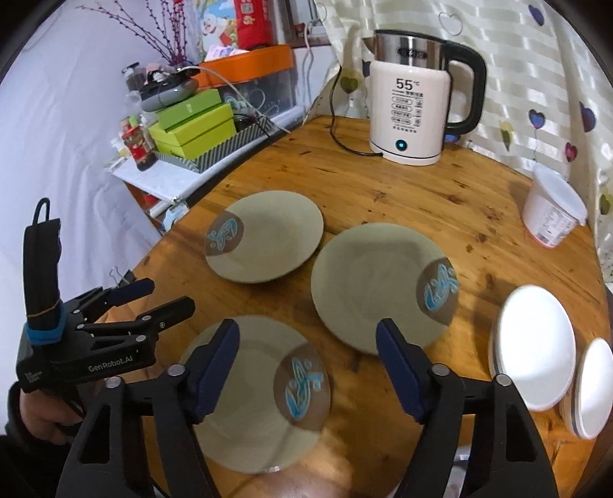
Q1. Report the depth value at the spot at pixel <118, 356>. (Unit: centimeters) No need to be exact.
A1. 10 cm

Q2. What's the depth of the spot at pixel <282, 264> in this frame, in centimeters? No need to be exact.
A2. 25 cm

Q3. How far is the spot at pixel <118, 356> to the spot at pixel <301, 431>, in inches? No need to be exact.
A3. 6 in

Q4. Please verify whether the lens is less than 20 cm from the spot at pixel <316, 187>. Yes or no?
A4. No

